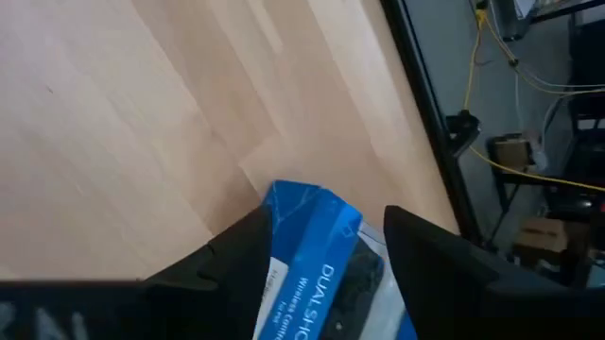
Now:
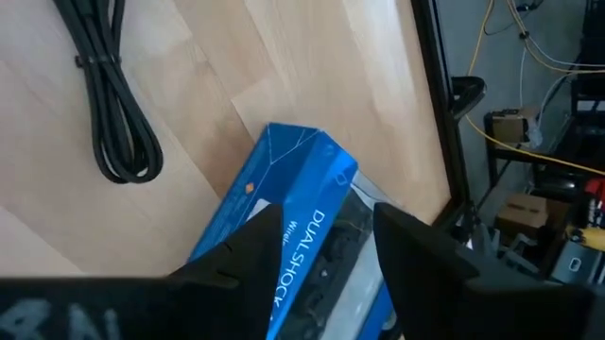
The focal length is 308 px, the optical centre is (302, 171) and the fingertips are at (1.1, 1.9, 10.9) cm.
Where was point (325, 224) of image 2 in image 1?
[335, 277]
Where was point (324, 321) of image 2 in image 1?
out of view
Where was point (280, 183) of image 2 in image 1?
[289, 240]
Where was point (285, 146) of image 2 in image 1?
[291, 203]
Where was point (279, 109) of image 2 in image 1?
[283, 166]
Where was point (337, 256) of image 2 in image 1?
[350, 307]
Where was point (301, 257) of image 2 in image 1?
[313, 313]
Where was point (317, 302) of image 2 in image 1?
out of view
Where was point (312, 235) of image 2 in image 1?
[323, 290]
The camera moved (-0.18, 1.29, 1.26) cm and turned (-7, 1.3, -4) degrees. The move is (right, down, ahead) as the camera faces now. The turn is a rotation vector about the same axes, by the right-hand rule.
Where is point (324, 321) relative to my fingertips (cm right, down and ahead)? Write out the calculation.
Same point in image 1: out of view, so can't triangulate
Estimated depth ~ 23.4 cm
Right of the camera = (x - centre x) * depth / focal length = (324 - 302) * 23.4 / 308 = 1.7 cm
Down from the camera = (y - centre y) * depth / focal length = (321 - 171) * 23.4 / 308 = 11.4 cm
From the fingertips = (right, down, depth) - fingertips = (1.7, 11.4, 23.4) - (1.1, 1.9, 10.9) = (0.6, 9.5, 12.5) cm
Is that point where the fingertips would close? no
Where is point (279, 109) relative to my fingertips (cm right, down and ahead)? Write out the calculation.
Same point in image 1: (283, 166)
Lens distortion: small
Corrected for the turn = (283, 166) rotated by (7, -1.3, 4) degrees = (277, 127)
Disparity in y = 127 - 109 = 18 px
Pixels from centre = 127 - 171 = -44 px
Depth = (focal length * move down - pixels from centre * move ahead) / disparity = (308 * 1.29 - (-44) * 1.26) / 18 = (397.32 - (-55.44)) / 18 = 452.76 / 18 = 25.2 cm
Right of the camera = (x - centre x) * depth / focal length = (279 - 302) * 25.2 / 308 = -1.9 cm
Down from the camera = (y - centre y) * depth / focal length = (109 - 171) * 25.2 / 308 = -5.1 cm
From the fingertips = (right, down, depth) - fingertips = (-1.9, -5.1, 25.2) - (1.1, 1.9, 10.9) = (-3.0, -7.0, 14.3) cm
Is that point where the fingertips would close? no
